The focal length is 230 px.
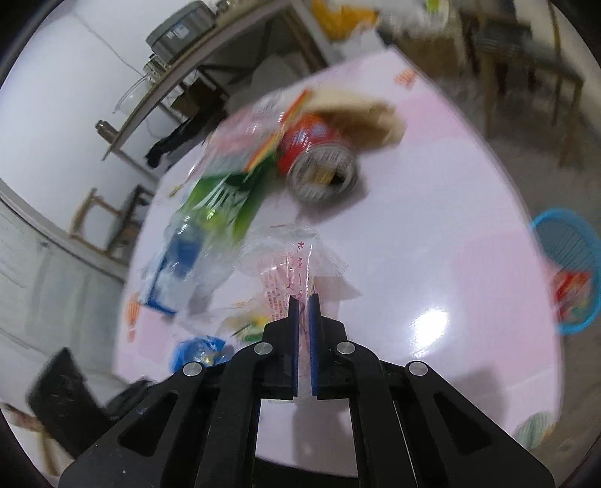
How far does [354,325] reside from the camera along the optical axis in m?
0.143

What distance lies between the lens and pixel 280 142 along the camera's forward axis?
17.1 cm

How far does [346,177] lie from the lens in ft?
0.595

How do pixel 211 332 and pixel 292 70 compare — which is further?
pixel 292 70

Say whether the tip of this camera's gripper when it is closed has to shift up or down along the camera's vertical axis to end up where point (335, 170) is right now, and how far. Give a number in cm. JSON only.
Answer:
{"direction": "up", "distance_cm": 9.6}

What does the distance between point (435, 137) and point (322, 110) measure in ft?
0.369

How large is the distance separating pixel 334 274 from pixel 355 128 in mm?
157

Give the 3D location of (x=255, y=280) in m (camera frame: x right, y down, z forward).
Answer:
(-0.046, 0.031, 0.204)

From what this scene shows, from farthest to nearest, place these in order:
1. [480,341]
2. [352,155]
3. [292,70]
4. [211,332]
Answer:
1. [292,70]
2. [211,332]
3. [352,155]
4. [480,341]

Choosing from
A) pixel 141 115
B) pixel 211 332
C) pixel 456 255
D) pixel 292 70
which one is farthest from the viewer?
pixel 292 70

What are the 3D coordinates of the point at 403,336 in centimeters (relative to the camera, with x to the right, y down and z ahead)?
(5.8, 5.5, 12.4)

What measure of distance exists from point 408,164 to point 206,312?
0.794 feet

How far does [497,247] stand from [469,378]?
8.7cm

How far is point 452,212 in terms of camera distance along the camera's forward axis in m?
0.144

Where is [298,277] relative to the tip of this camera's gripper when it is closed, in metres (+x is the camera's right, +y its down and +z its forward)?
(-0.007, -0.017, 0.020)

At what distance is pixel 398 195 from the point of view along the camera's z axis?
174 mm

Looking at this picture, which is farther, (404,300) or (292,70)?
(292,70)

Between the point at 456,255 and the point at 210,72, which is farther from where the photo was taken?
the point at 210,72

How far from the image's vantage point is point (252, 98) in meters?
1.031

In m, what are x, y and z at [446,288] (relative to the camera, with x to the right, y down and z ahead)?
(0.087, 0.026, 0.124)

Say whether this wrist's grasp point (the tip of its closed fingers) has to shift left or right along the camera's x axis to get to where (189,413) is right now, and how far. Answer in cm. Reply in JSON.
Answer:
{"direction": "left", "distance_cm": 3.4}

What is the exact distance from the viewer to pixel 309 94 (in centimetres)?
19.7

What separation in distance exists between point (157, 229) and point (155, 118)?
1.388m

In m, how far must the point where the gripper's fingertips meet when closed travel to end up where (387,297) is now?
0.053

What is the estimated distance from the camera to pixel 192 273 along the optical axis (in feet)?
0.677

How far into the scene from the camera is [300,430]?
121 millimetres

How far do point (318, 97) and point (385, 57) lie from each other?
25.0 cm
